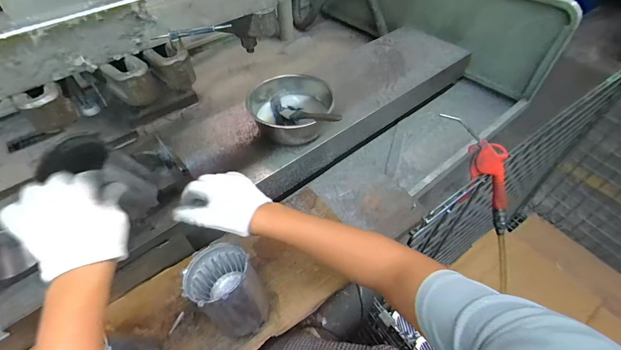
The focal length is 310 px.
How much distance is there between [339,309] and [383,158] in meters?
0.756

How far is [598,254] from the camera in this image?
4.911 feet

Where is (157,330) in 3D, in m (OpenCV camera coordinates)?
(-0.244, 0.247, 0.487)

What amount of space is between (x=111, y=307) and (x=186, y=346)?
0.152 m

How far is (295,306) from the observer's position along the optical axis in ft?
1.654

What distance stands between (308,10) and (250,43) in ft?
3.598

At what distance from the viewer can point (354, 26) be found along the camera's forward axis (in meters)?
1.199

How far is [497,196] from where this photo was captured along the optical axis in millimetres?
599

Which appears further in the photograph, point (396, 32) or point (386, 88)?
point (396, 32)

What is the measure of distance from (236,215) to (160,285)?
0.799ft

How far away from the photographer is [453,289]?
330 mm

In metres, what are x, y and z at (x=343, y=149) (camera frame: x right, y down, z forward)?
(0.083, -0.064, 0.761)

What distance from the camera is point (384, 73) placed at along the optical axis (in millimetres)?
861

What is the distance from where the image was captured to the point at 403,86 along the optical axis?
804 millimetres

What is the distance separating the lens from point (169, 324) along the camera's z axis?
0.494 meters

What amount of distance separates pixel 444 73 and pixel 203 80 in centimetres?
79.8

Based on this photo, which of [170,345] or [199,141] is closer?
[170,345]

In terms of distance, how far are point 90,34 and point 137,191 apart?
0.249 m

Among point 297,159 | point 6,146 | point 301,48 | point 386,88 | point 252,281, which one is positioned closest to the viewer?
point 252,281

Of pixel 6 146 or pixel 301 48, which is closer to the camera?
pixel 6 146

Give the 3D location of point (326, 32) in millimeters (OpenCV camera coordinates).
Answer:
(66, -583, 1253)

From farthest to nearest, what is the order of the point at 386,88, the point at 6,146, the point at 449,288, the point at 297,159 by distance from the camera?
the point at 6,146 > the point at 386,88 > the point at 297,159 > the point at 449,288

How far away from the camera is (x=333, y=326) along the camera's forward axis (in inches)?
49.61
